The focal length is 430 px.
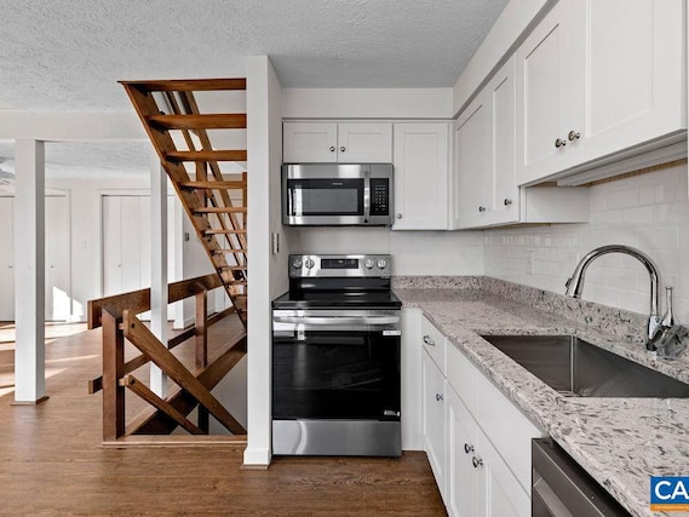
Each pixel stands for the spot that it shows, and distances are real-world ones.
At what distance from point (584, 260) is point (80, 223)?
7.47m

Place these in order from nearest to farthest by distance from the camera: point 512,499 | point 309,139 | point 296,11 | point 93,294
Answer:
point 512,499 → point 296,11 → point 309,139 → point 93,294

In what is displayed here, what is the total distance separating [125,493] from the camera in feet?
7.29

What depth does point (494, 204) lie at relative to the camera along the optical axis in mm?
2167

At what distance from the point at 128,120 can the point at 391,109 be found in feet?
6.93

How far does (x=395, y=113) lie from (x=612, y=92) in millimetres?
1815

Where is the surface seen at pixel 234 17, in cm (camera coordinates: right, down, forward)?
(-51, -111, 201)

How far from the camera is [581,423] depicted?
2.86ft

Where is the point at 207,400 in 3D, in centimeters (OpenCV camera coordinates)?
(-105, 109, 334)

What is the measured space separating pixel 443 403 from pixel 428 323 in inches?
18.0

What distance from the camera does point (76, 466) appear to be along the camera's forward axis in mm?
2487

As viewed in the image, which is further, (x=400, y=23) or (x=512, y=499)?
(x=400, y=23)

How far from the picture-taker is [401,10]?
6.45 feet

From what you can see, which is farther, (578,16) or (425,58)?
(425,58)

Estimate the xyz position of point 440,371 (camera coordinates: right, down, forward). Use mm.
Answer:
(446, 525, 2027)

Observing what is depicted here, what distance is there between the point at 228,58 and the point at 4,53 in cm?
123

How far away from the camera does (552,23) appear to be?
59.9 inches

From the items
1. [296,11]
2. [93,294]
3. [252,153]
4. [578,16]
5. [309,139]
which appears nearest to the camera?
[578,16]

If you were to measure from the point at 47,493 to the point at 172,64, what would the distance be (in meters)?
2.40

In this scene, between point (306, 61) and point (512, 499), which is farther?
point (306, 61)

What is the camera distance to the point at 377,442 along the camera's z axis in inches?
97.0

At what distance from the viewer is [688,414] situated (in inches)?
36.3

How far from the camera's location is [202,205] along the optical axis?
136 inches
